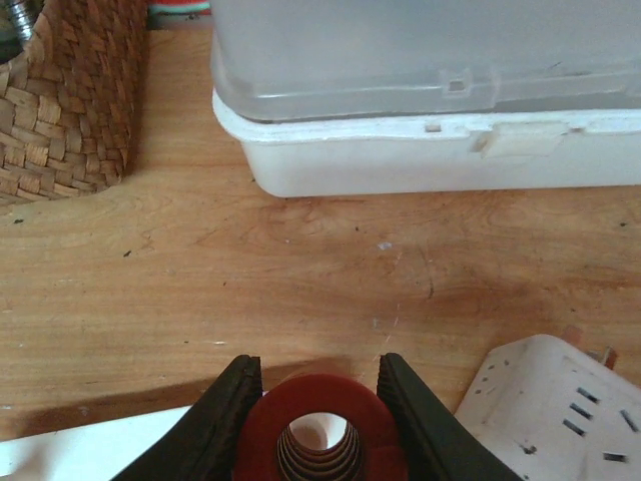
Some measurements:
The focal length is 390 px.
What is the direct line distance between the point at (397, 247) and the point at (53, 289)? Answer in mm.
About 189 mm
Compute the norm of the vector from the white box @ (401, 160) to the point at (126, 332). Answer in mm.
About 164 mm
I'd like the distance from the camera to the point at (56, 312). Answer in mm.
About 204 mm
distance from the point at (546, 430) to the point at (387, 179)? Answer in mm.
About 131 mm
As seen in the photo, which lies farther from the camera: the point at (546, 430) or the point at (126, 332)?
The point at (126, 332)
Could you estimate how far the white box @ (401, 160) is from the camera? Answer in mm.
About 190 mm
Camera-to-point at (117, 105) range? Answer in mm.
About 215 mm
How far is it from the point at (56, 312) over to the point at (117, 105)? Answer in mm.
About 117 mm
